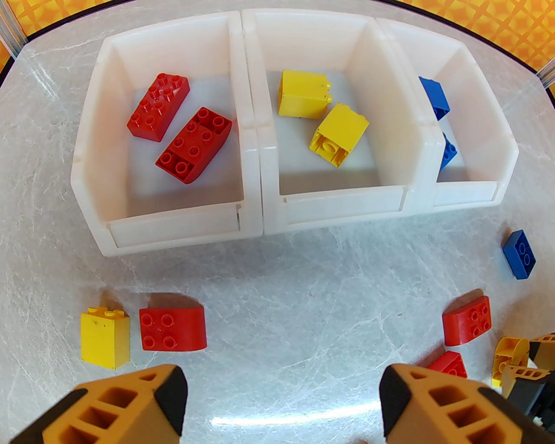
**Question:** On screen, must the yellow lego located at (344, 127) move down or up to reach the red lego located at (469, 321)?
**Answer:** down

**Question:** The red plastic brick located at (151, 119) is the destination. Which way should the yellow lego located at (344, 127) be pushed: left or right?
**Answer:** left

**Question:** To move the red lego located at (469, 321) onto the spot where the red plastic brick located at (151, 119) is, which way and how far in camera left/right, up/down and forward/back? Report lengths in m. Positive means right and up and forward.
**Answer:** -0.283, 0.177, 0.005

**Question:** Would a 0.07 meters gap between the fingers be wide enough for the yellow lego located at (344, 127)? Yes or no?
**Answer:** yes

